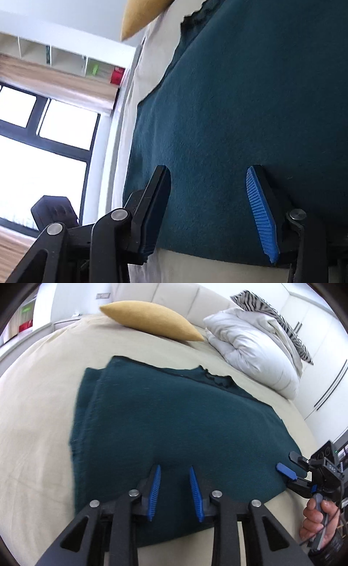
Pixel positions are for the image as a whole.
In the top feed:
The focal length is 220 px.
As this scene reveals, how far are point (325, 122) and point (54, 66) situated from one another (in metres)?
2.668

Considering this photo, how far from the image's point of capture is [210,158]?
179mm

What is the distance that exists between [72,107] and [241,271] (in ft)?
8.696

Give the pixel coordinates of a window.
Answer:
[22, 165]

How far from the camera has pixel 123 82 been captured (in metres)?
2.042

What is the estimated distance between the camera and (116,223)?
0.081 m

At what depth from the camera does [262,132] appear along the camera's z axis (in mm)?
130

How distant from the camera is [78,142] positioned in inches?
91.39

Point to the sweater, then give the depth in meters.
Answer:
[342, 81], 0.080 meters

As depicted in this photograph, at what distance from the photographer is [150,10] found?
545 mm

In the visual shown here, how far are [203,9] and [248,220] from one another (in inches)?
10.81

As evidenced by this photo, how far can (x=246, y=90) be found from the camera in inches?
5.91

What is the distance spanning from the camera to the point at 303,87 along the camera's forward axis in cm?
10.4

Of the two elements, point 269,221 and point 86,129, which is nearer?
point 269,221

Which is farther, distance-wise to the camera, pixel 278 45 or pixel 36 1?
pixel 36 1

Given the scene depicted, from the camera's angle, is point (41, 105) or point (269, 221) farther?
point (41, 105)

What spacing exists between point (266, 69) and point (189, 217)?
0.447ft

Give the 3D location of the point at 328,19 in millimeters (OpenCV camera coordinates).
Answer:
(83, -66, 88)

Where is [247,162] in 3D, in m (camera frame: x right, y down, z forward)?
(0.046, 0.014, 0.138)
